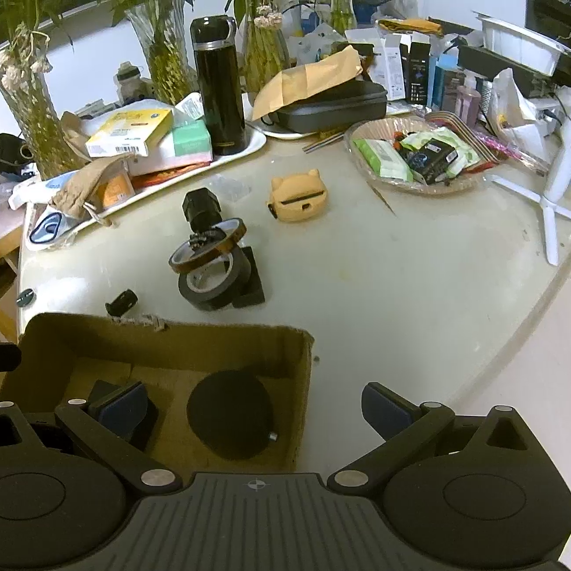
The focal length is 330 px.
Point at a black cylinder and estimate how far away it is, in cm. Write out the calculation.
Position in the image: (203, 208)
Edges: (185, 217), (218, 201)
Size in pixels = sqrt((218 - 185)^2 + (217 - 201)^2) = 37 px
Real size: about 4.4 cm
Depth = focal length * real size / size in pixels = 330 * 4.4 / 37 = 39.2 cm
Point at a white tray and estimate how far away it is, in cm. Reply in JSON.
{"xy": [255, 142], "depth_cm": 50.6}
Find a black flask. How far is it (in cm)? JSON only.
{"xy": [218, 88], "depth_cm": 41.7}
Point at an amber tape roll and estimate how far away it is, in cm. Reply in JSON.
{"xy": [207, 246], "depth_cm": 33.3}
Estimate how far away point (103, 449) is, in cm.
6.4
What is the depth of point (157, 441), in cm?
24.2
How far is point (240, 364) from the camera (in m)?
0.26
